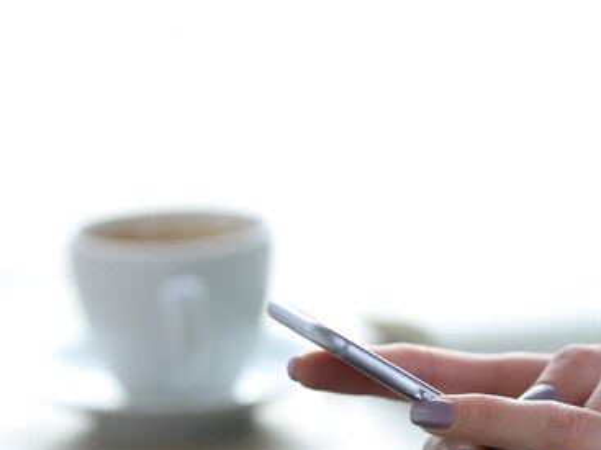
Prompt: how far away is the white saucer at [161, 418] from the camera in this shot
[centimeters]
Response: Looks like 130.2 cm.

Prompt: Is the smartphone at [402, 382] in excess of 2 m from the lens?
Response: no

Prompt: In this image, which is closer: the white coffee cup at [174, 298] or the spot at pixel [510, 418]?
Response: Going with the spot at pixel [510, 418].

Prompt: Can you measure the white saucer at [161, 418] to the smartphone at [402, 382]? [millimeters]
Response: That's roughly 351 mm.

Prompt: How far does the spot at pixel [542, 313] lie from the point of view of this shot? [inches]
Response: The camera is 55.0 in from the spot at pixel [542, 313].

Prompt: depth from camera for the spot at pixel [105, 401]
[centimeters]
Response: Roughly 131.5 cm.

